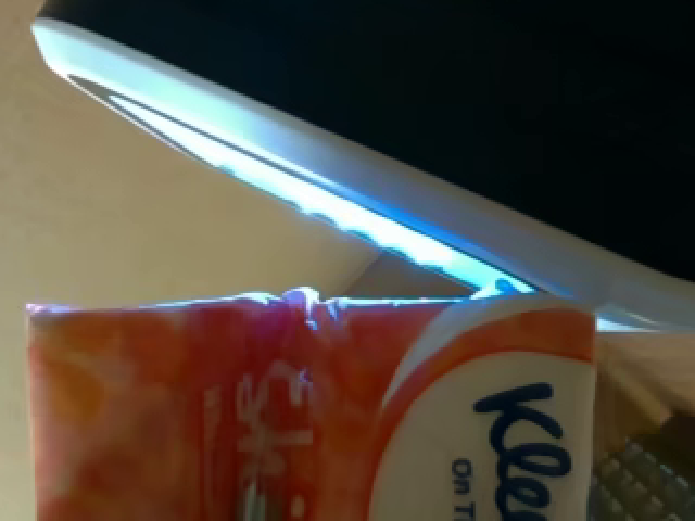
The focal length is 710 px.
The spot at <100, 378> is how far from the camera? About 6.9 cm
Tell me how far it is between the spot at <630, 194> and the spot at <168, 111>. About 5.6 cm
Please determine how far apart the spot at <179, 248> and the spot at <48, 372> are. About 34.6 cm
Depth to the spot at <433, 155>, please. About 8.0 cm
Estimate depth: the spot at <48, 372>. About 6.9 cm
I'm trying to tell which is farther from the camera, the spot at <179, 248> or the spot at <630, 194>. The spot at <179, 248>
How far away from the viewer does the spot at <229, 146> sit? About 9.1 cm
